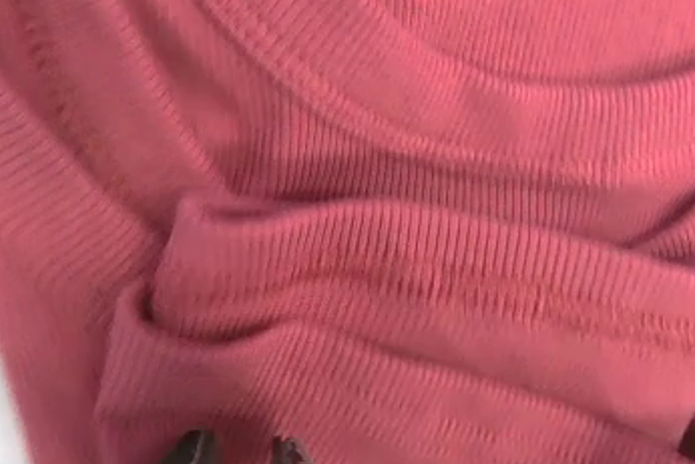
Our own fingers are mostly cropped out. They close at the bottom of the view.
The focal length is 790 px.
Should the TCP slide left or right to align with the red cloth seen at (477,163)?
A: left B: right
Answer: B
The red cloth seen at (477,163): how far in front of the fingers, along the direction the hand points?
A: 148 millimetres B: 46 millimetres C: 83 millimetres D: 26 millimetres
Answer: B
